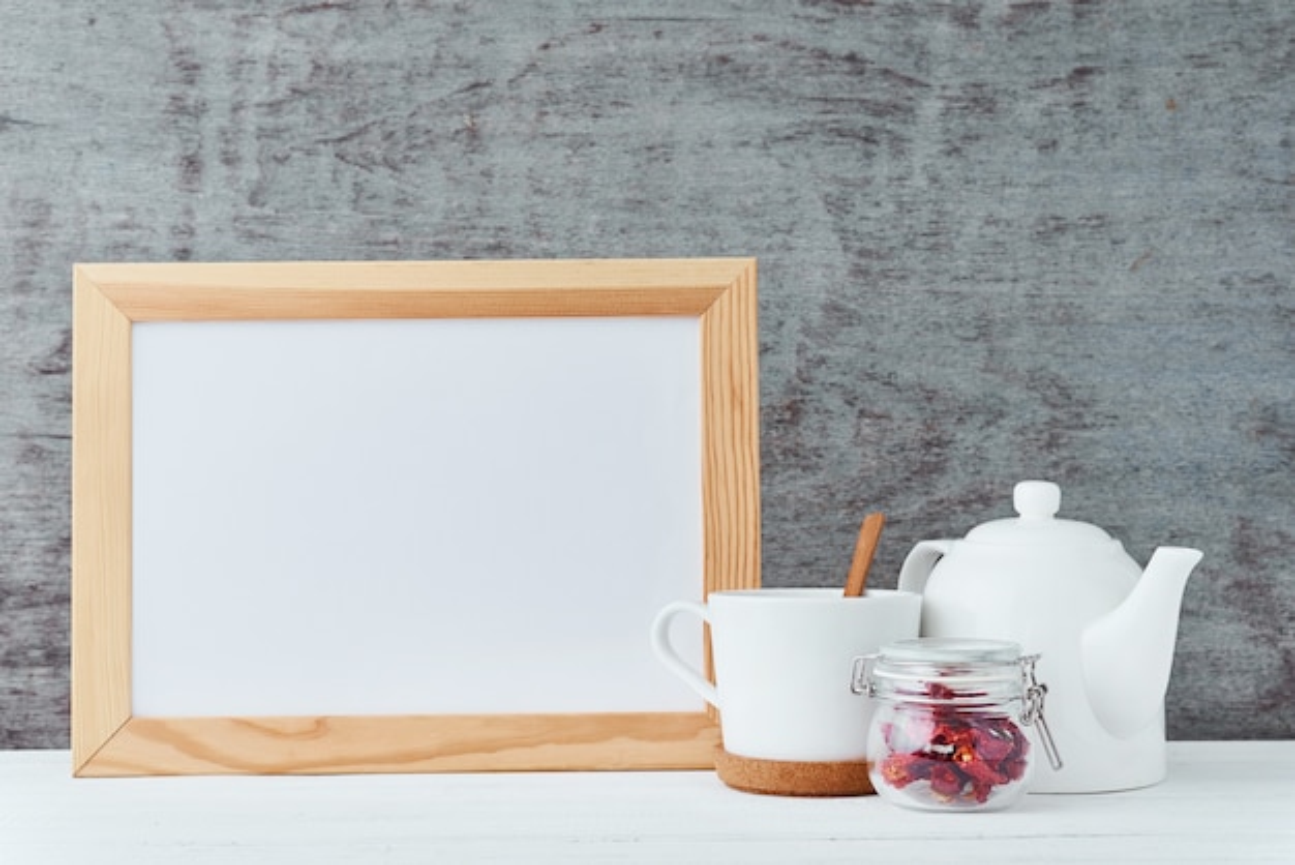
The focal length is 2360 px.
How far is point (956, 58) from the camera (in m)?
1.36
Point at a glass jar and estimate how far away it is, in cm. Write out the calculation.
Pixel: (952, 723)
Edge pixels: (853, 681), (1058, 766)
Size in pixels = √((1058 - 853)² + (766 - 681)²) = 222 px
Real size ≈ 10.3 cm
Distance = focal length × real size / size in pixels = 2360 × 10.3 / 222 = 109.5 cm
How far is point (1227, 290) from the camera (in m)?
1.35
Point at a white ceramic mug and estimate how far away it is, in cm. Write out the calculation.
Pixel: (789, 665)
Edge pixels: (667, 667), (915, 636)
Size in pixels = √((915 - 667)² + (667 - 636)²) = 250 px
Real size ≈ 12.1 cm
Distance = focal length × real size / size in pixels = 2360 × 12.1 / 250 = 114.2 cm
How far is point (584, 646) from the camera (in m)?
1.24
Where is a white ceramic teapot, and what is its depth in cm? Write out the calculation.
Pixel: (1066, 630)
Edge pixels: (987, 526), (1165, 766)
Size in pixels = √((1165 - 987)² + (766 - 526)²) = 299 px
Real size ≈ 14.6 cm
Distance = focal length × real size / size in pixels = 2360 × 14.6 / 299 = 115.2 cm
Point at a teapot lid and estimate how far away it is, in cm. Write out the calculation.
Pixel: (1037, 520)
Edge pixels: (973, 528), (1111, 539)
Size in pixels = √((1111 - 973)² + (539 - 528)²) = 138 px
Real size ≈ 7.0 cm
Distance = focal length × real size / size in pixels = 2360 × 7.0 / 138 = 119.7 cm
